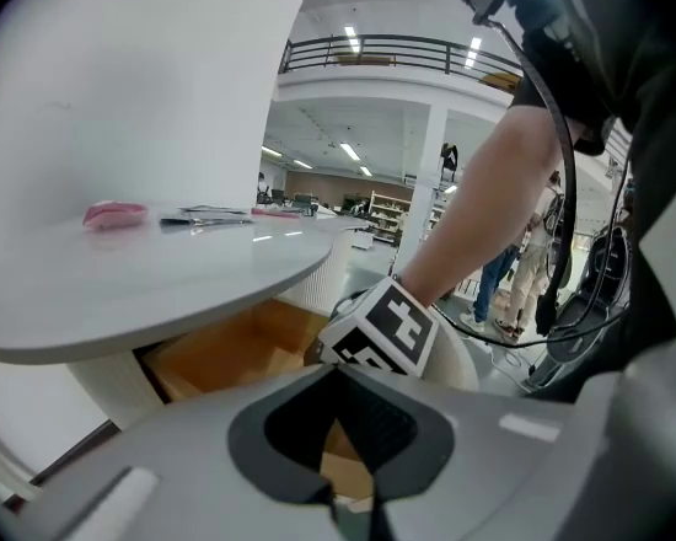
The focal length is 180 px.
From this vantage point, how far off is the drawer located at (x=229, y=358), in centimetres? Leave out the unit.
28.4
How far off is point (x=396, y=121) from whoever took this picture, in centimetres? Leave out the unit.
272.2
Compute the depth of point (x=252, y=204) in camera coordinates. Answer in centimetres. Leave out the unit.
82.9
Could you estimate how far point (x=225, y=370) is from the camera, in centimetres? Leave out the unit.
26.3
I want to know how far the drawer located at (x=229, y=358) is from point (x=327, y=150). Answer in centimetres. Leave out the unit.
507.0
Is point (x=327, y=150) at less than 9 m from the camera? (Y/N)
Y.
